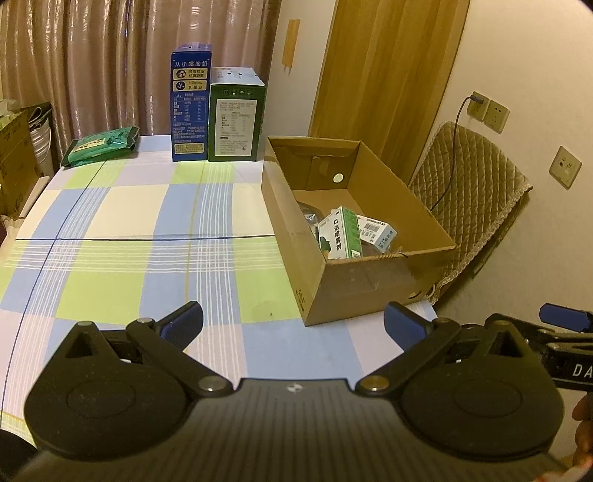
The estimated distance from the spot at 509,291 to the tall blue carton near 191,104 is 40.9 in.
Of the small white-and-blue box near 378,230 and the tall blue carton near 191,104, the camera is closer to the small white-and-blue box.
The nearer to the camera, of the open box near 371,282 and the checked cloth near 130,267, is the open box.
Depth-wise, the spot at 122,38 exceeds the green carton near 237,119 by 14.5 in.
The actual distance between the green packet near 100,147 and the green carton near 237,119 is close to 14.9 in.
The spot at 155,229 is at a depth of 18.2 in.
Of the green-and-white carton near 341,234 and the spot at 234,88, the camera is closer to the green-and-white carton near 341,234.
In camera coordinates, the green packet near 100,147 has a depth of 22.4 in.
